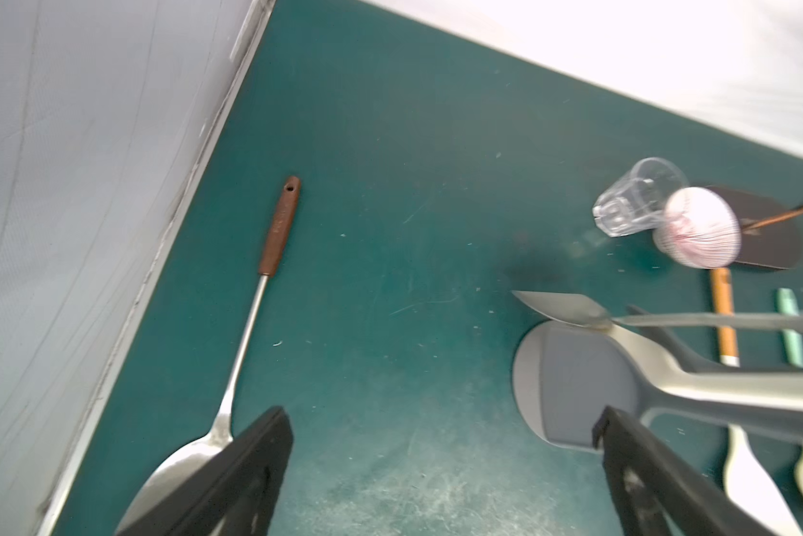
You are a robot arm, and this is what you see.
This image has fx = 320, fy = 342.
**Question:** Advance the TCP 0.2 metres along its approach direction: would it remain short of the brown wooden handle located at [282, 221]? (Y/N)
**Answer:** Y.

**Question:** fingertips—the brown-handled spatula located at [195, 454] distance, in m?
**Answer:** 0.349 metres.

